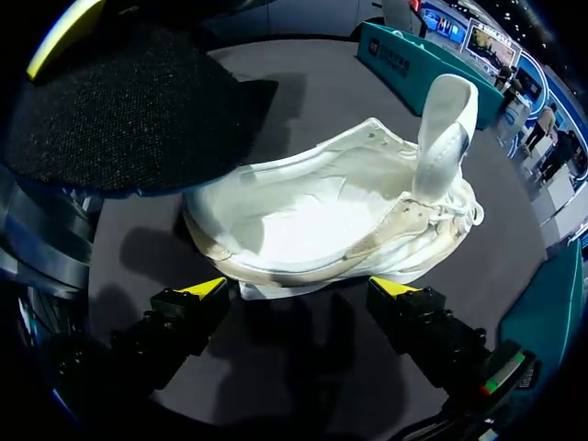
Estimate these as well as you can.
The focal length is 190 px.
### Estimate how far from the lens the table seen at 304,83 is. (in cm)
35.2 cm

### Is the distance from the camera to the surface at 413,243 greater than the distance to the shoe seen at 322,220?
no

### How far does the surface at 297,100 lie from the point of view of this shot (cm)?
31.5 cm

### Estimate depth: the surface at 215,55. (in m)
0.515 m

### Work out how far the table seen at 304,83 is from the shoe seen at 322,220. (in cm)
33.3 cm

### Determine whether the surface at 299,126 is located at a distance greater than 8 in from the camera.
yes

